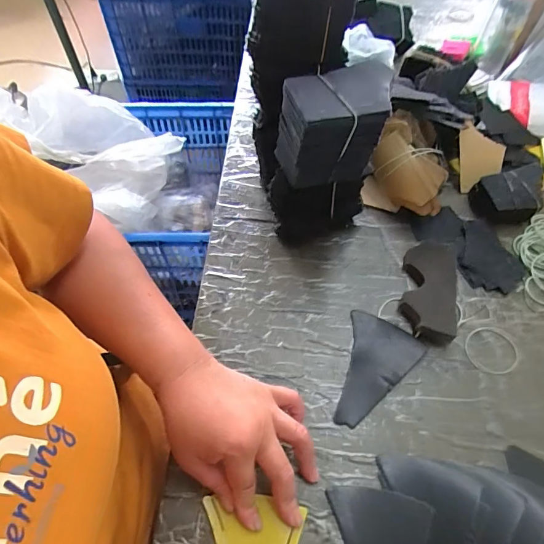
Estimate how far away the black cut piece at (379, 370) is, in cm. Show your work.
Edges: (370, 313), (351, 429)
Real size ≈ 12.2 cm
Size in the image = √((370 - 351)² + (429 - 313)²) = 118 px
Focal length ≈ 390 px
Distance from the camera = focal length · real size / size in the image = 390 · 12.2 / 118 = 40.3 cm
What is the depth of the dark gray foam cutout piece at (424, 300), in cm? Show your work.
Edges: (427, 241), (427, 342)
Real size ≈ 11.5 cm
Size in the image = 342 - 241 = 101 px
Distance from the camera = focal length · real size / size in the image = 390 · 11.5 / 101 = 44.4 cm
